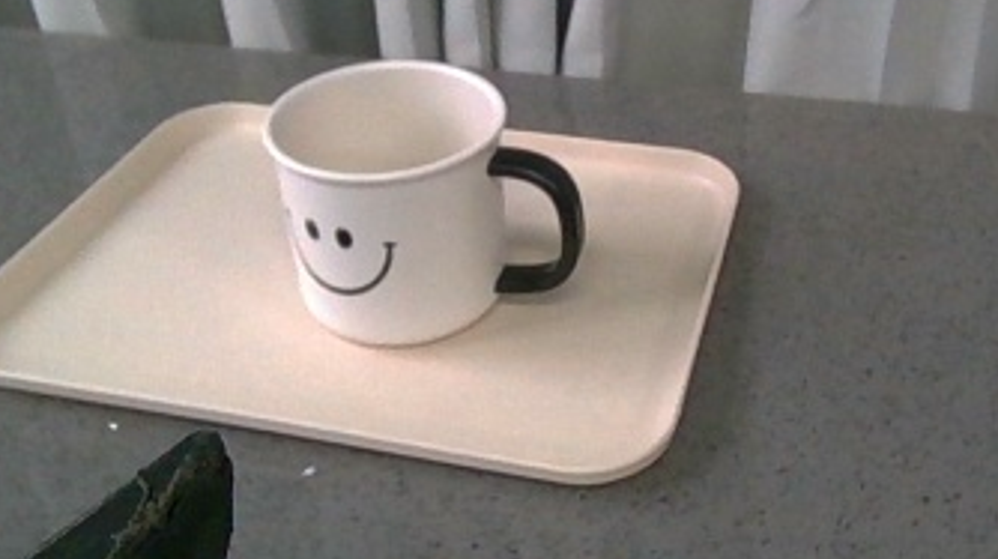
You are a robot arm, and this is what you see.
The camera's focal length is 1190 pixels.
**If the handle and the mug traded places, would the mug end up to the left or right of the handle?**
Right.

**To line the handle up vertically with the mug in the picture, must the handle slide to the left?**
Yes.

